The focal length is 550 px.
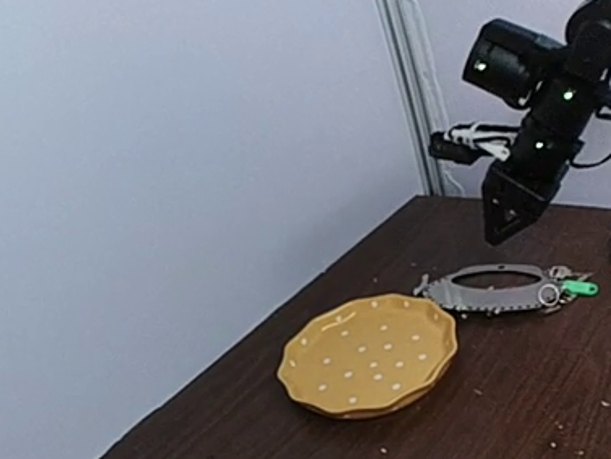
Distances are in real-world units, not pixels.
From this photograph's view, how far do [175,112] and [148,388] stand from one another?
0.326m

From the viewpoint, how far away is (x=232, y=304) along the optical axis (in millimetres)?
698

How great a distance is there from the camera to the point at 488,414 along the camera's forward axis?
0.453m

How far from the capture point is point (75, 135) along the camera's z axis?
0.540 metres

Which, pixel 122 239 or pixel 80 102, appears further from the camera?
pixel 122 239

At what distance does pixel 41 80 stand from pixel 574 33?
505mm

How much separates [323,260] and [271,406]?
0.295 m

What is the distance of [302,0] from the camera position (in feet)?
2.469

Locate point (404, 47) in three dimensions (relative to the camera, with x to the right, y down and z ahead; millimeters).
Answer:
(165, -312, 890)

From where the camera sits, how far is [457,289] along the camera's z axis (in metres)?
0.646

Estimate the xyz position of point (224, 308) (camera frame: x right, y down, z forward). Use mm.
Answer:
(-104, 101, 688)

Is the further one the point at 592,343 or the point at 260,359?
the point at 260,359

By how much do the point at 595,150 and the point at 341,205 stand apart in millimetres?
407

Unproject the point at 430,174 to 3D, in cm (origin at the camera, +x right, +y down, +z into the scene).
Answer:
(22.7, -10.3, 97.8)

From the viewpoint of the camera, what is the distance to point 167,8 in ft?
1.986

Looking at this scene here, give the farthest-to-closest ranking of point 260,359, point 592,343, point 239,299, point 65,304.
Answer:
1. point 239,299
2. point 260,359
3. point 65,304
4. point 592,343

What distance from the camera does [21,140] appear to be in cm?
49.9

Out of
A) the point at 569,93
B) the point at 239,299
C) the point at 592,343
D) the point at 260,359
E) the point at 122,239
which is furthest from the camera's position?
the point at 239,299

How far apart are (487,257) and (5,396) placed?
2.000 feet

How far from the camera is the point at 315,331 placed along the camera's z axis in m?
0.631

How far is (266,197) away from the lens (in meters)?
0.727

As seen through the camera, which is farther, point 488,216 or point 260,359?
point 260,359

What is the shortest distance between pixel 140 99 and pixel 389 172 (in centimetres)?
46.2
